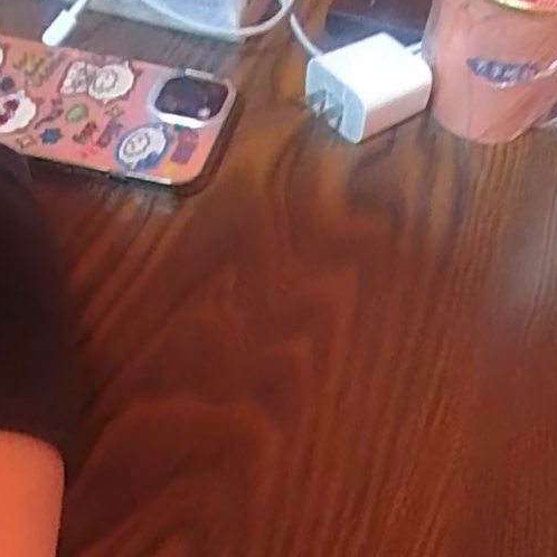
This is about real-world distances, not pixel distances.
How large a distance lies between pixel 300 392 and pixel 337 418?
0.016m

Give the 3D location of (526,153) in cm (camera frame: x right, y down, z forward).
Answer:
(11.5, -5.8, 29.8)

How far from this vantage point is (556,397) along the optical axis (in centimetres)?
22.3

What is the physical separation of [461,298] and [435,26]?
0.386 ft

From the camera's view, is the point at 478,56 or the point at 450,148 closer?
the point at 478,56

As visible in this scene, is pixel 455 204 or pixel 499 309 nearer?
pixel 499 309

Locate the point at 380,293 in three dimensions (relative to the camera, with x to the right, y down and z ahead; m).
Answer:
(0.039, 0.006, 0.248)

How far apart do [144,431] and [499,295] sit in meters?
0.141

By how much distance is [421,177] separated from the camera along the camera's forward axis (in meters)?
0.286

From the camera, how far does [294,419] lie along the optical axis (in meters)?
0.219

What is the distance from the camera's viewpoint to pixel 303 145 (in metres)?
0.288

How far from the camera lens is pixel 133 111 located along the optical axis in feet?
0.938

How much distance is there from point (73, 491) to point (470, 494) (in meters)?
0.123

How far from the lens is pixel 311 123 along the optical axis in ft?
0.962

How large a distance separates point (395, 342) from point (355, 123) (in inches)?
4.11

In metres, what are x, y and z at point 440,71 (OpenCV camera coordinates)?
(0.071, -0.091, 0.284)

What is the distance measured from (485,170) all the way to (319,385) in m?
0.132

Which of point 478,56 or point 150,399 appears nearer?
point 150,399

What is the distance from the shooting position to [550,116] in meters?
0.303

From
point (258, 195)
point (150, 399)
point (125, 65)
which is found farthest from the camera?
point (125, 65)

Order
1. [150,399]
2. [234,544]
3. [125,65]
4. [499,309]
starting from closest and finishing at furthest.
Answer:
1. [234,544]
2. [150,399]
3. [499,309]
4. [125,65]

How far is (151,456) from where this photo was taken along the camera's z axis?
0.212 meters

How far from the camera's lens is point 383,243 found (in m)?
0.262
